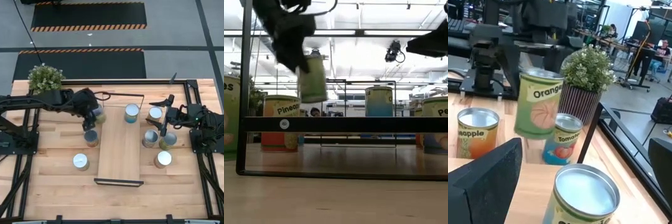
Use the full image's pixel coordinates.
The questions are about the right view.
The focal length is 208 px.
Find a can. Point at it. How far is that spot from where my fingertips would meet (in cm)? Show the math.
Where the fingertips would meet: at (589, 144), depth ≈ 10.9 cm
Can: at (583, 193), depth ≈ 20.3 cm
Ahead = object depth - fingertip depth = 20.3 - 10.9 = 9.4 cm
Right of the fingertips ≈ 0.3 cm
Down from the fingertips ≈ 6.4 cm
Straight-line distance = sqrt(ahead^2 + right^2 + down^2) = sqrt(9.4^2 + 0.3^2 + 6.4^2) = 11.4 cm
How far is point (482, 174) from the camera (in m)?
0.067
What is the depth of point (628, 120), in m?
2.943
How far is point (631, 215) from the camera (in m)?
0.381
